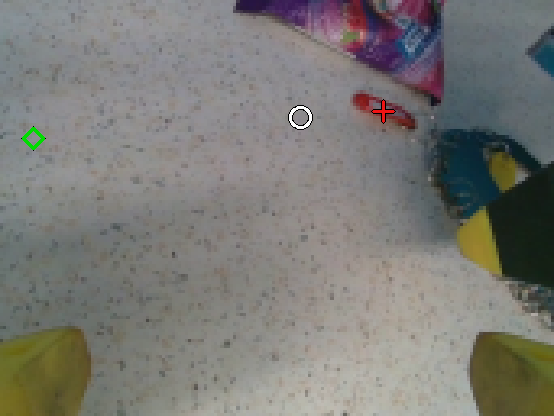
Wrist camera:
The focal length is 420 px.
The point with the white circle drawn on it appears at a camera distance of 10.5 in.
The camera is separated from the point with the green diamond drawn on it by 7.7 in.
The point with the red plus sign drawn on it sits 11.6 in from the camera.
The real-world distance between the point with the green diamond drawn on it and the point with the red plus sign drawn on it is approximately 8.6 in.
